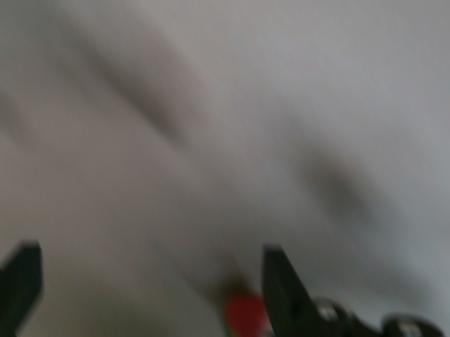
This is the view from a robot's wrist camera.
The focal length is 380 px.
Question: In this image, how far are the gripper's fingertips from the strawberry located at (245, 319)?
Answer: 5.1 inches

